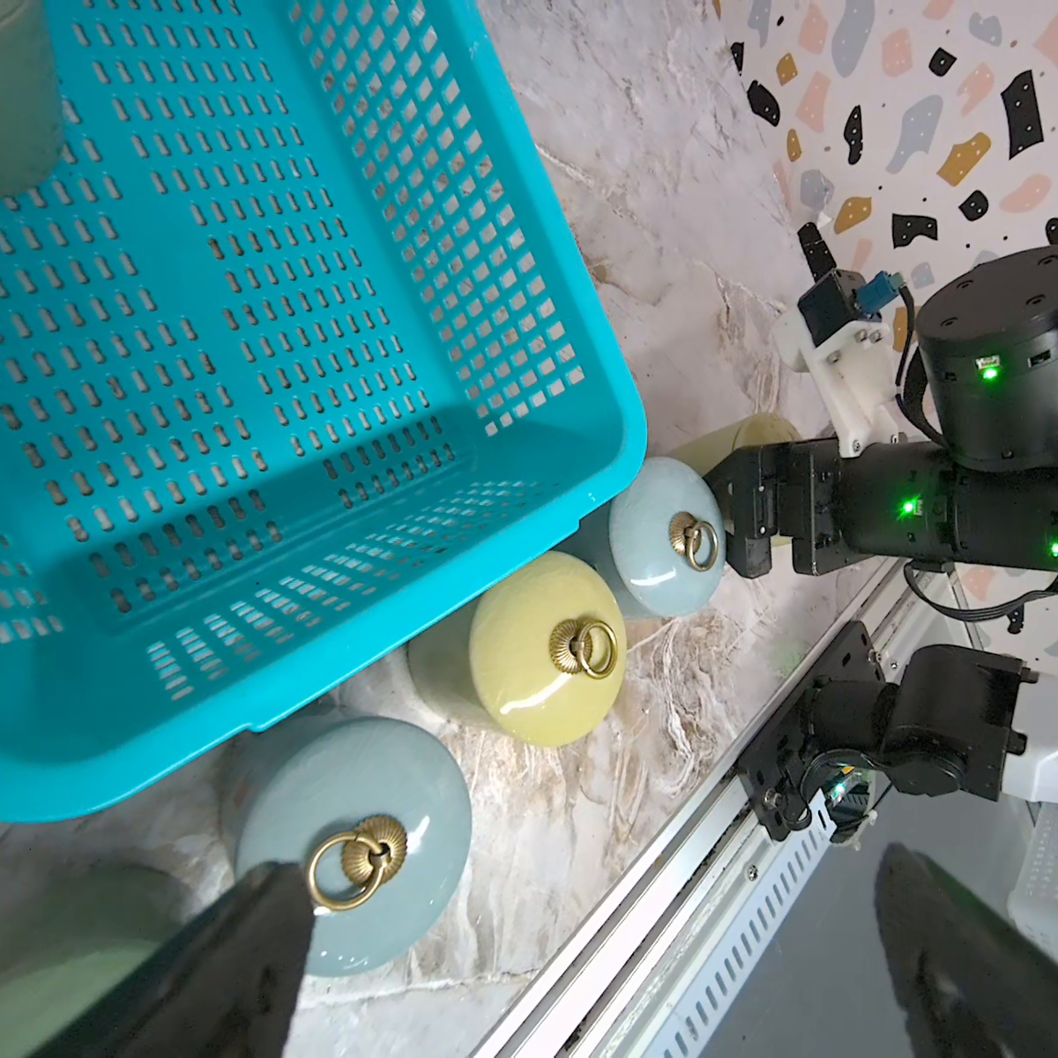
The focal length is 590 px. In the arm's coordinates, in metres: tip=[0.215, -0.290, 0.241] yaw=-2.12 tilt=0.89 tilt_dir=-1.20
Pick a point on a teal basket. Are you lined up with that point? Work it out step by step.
Teal basket: at (177, 416)
Where the gripper would land if it went straight down: (352, 775)
Error right in the image ~ -0.062 m
Error up in the image ~ 0.136 m
Image right, in the arm's axes = (cos(yaw), sin(yaw)) = (cos(-2.12), sin(-2.12)) = (-0.522, -0.853)
Image up, in the arm's axes = (-sin(yaw), cos(yaw)) = (0.853, -0.522)
Move = error right * image right + error up * image up = -0.062 * (-0.522, -0.853) + 0.136 * (0.853, -0.522) = (0.148, -0.018) m
New position = tip + move = (0.215, -0.290) + (0.148, -0.018) = (0.363, -0.308) m
Length of the move = sqrt(0.148**2 + (-0.018)**2) = 0.149 m
Lined up (within 0.02 m)? 0.149 >= 0.02, so no
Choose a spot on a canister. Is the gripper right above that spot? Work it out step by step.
Canister: at (518, 666)
Where the gripper would land if it went straight down: (352, 775)
Error right in the image ~ 0.062 m
Error up in the image ~ 0.035 m
Image right, in the arm's axes = (cos(yaw), sin(yaw)) = (cos(-2.12), sin(-2.12)) = (-0.522, -0.853)
Image up, in the arm's axes = (-sin(yaw), cos(yaw)) = (0.853, -0.522)
Move = error right * image right + error up * image up = 0.062 * (-0.522, -0.853) + 0.035 * (0.853, -0.522) = (-0.003, -0.071) m
New position = tip + move = (0.215, -0.290) + (-0.003, -0.071) = (0.212, -0.361) m
Length of the move = sqrt((-0.003)**2 + (-0.071)**2) = 0.071 m
Lined up (within 0.02 m)? 0.071 >= 0.02, so no
